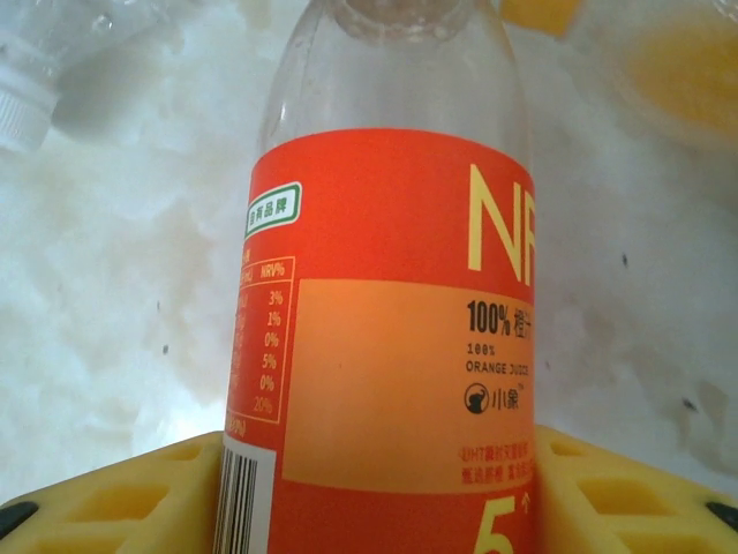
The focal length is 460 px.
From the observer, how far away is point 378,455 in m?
0.061

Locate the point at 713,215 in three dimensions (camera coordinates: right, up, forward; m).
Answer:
(0.101, 0.020, 0.132)

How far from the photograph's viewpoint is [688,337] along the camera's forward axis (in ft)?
0.426

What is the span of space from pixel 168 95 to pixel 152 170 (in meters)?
0.026

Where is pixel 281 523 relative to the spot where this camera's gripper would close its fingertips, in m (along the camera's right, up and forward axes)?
(-0.013, 0.002, -0.031)

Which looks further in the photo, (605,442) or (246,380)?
(605,442)

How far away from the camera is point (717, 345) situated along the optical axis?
0.129m

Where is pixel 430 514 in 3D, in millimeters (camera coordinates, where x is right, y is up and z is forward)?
(8, -31, 61)

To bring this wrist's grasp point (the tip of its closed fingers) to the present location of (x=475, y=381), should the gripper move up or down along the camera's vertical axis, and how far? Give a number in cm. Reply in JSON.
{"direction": "up", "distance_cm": 2.1}

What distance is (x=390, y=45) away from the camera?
2.92 inches

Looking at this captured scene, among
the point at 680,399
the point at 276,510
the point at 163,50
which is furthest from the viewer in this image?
the point at 163,50

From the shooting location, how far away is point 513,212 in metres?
0.076

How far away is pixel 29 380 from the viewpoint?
0.146 m

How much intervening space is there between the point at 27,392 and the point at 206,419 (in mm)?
61

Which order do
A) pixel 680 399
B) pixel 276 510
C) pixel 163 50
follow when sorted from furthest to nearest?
1. pixel 163 50
2. pixel 680 399
3. pixel 276 510

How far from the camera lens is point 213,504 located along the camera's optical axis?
7.9 cm

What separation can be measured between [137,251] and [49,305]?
1.38 inches

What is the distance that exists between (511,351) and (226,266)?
3.92 inches

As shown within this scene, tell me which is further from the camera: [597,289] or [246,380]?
[597,289]

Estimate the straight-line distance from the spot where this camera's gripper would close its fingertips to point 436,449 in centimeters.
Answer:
3.4

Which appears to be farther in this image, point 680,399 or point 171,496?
point 680,399

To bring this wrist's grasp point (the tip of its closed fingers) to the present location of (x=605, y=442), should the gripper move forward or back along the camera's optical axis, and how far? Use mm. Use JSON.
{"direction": "forward", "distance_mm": 37}

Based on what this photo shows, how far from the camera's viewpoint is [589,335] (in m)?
0.132

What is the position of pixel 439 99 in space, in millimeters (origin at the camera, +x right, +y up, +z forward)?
(11, 29, 73)

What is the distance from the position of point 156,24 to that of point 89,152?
4.8 cm

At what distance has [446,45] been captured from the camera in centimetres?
7.6
